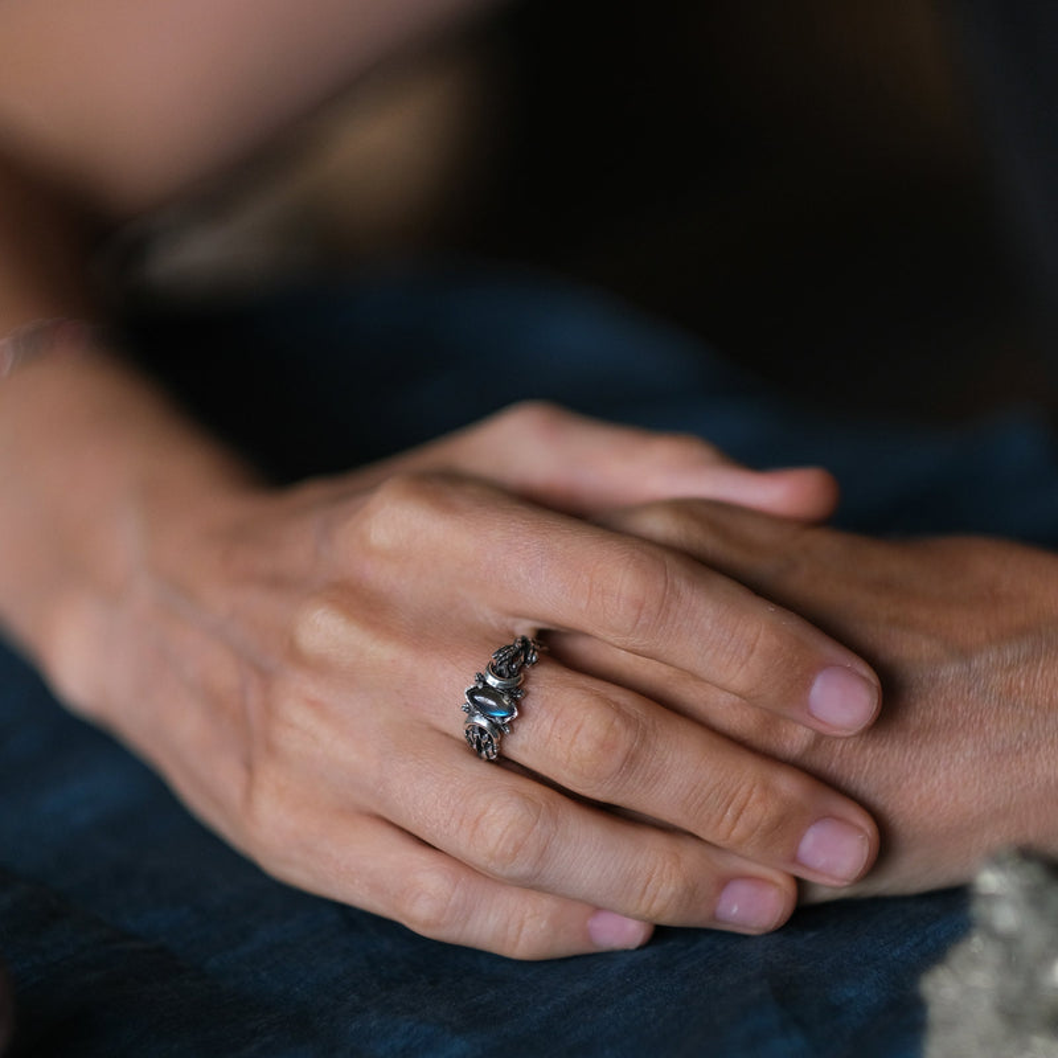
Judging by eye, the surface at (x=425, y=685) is 33.5 cm from the camera.
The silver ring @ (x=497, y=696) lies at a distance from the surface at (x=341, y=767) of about 3.3 cm.
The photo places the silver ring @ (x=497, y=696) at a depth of 32.5 cm.
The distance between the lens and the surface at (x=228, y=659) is 37.3 cm.
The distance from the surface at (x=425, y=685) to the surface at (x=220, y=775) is 5.4 cm.
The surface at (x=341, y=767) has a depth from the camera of 34.0 cm.
